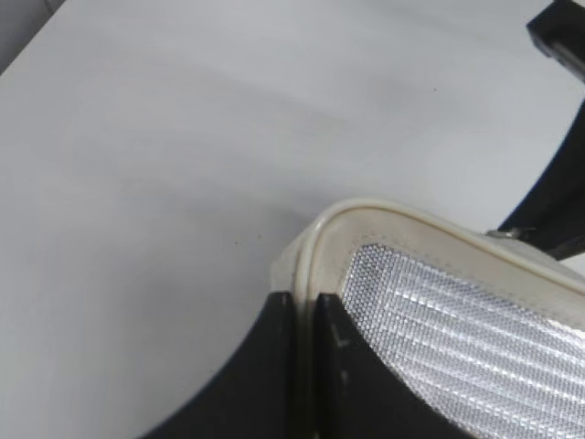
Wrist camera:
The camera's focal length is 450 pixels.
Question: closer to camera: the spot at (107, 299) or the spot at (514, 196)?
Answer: spot at (107, 299)

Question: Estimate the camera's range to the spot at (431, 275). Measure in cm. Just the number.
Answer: 17.2

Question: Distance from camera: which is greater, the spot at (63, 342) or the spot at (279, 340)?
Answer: spot at (63, 342)

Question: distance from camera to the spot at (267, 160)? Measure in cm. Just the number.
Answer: 32.0

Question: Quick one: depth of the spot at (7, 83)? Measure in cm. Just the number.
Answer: 32.4

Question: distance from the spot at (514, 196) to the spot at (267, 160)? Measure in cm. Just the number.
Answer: 18.4

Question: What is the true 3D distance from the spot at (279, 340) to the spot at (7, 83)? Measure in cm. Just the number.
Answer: 32.8

